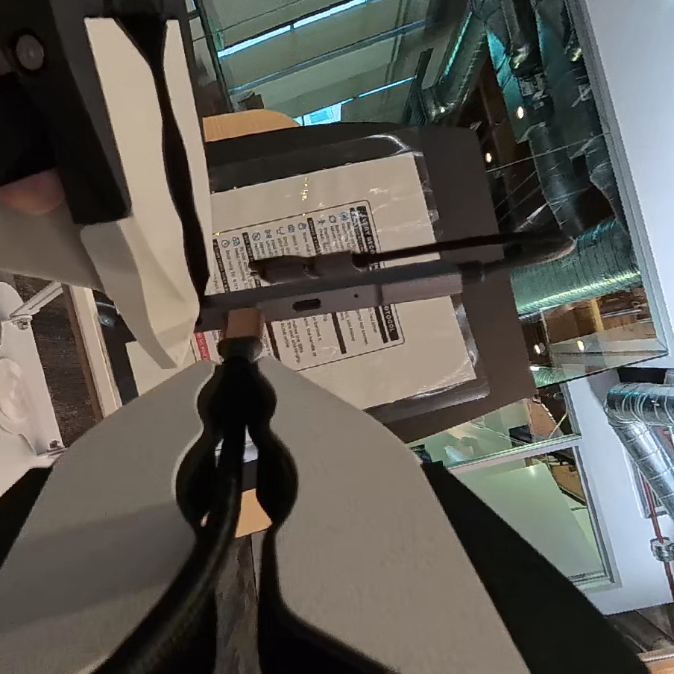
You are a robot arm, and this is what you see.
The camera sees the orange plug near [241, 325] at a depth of 16.2 cm.
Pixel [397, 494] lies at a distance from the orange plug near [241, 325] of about 8.4 cm.
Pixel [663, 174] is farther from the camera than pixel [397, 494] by 275.3 cm.
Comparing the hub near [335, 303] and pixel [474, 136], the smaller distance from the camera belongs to the hub near [335, 303].
